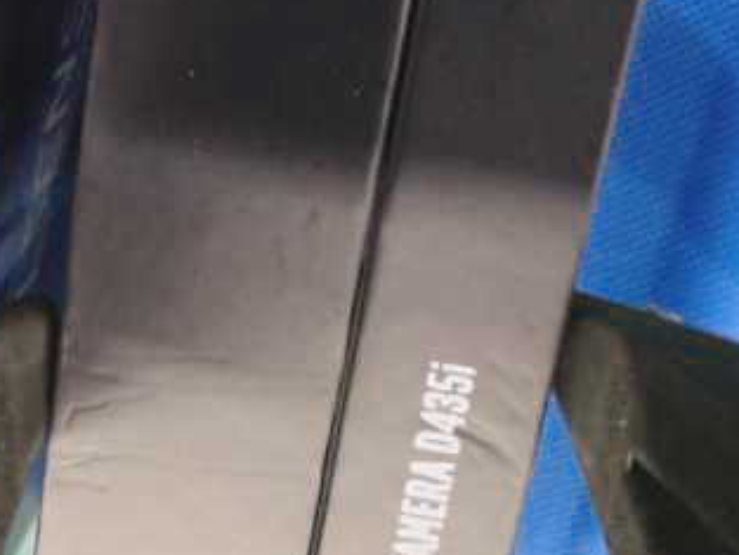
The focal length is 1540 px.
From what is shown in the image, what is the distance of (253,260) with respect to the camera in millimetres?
153

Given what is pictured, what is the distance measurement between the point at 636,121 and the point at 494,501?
0.290 ft

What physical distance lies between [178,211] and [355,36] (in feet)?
0.081

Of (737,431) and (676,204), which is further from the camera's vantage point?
(676,204)

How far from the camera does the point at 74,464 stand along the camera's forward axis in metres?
0.161

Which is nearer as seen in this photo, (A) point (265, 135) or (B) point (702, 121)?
(A) point (265, 135)

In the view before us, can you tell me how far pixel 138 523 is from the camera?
0.163 meters

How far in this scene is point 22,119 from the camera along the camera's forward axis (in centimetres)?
18.7

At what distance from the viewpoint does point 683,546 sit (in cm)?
13.9

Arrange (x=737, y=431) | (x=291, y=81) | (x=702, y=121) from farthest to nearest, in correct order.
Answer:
1. (x=702, y=121)
2. (x=291, y=81)
3. (x=737, y=431)

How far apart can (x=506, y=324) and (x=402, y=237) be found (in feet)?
0.047

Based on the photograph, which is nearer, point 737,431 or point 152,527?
point 737,431

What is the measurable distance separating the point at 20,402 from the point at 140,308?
16mm

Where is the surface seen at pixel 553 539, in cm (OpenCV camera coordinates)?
(3.1, 4.4, 25.7)

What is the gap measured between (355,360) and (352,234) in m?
0.014

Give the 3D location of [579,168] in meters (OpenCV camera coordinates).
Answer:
(0.020, -0.011, 0.150)

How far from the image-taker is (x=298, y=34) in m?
0.145

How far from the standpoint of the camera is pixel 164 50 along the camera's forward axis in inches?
5.71

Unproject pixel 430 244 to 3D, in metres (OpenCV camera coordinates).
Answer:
(0.006, -0.003, 0.153)

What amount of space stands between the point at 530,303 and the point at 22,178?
0.246 feet

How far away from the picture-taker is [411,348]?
0.156 meters

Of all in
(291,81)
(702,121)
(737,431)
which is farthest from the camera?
(702,121)

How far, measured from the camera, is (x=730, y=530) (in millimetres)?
125
